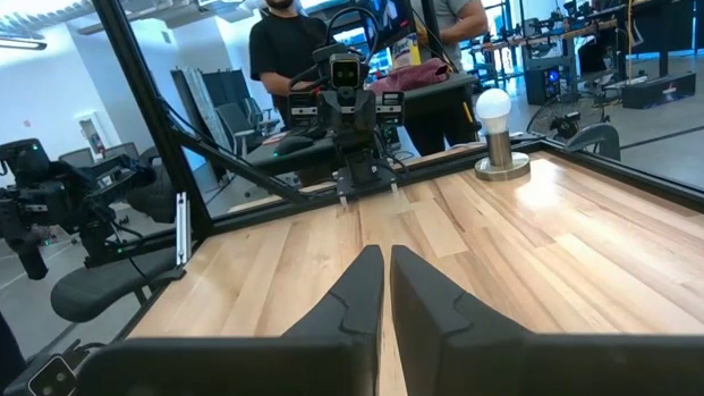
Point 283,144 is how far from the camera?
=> 1.12 metres.
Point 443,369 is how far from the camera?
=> 0.07 metres.
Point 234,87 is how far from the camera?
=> 5.33 metres.
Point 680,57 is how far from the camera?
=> 4.21 metres.
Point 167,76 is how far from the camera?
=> 5.04 metres.
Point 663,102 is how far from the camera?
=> 3.57 metres.
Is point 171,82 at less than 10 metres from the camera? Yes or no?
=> Yes.
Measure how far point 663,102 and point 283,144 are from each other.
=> 4.15 metres.
